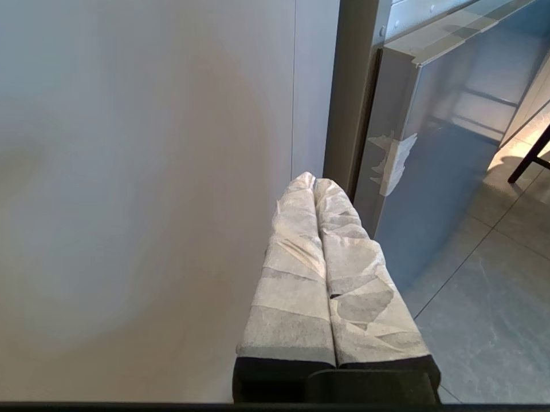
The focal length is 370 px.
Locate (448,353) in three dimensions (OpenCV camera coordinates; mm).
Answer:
(451, 386, 957)

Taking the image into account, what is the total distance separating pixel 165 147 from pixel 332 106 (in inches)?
10.43

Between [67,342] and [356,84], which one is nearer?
[67,342]

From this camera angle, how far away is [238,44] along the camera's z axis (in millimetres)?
310

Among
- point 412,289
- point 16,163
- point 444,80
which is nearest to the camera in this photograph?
point 16,163

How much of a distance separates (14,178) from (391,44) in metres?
0.386

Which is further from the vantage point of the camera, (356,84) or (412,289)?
(412,289)

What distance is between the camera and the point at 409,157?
50.4 cm

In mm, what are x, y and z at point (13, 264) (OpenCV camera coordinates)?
(-185, 42, 263)

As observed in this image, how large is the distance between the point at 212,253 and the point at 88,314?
145mm

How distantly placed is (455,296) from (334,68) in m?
0.872

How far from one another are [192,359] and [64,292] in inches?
10.94

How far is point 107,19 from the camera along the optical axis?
0.228 meters

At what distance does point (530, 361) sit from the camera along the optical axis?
937 millimetres

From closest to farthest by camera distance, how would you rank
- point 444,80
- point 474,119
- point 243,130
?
point 243,130
point 444,80
point 474,119

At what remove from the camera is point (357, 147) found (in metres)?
0.518

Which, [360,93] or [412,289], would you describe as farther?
[412,289]

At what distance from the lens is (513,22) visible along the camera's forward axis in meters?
0.525

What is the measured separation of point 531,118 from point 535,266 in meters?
0.853

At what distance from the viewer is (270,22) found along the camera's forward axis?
322 millimetres

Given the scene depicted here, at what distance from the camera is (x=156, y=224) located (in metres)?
0.347

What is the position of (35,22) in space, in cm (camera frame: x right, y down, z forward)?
(-12.9, -9.9, 20.3)

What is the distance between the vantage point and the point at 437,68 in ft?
1.374
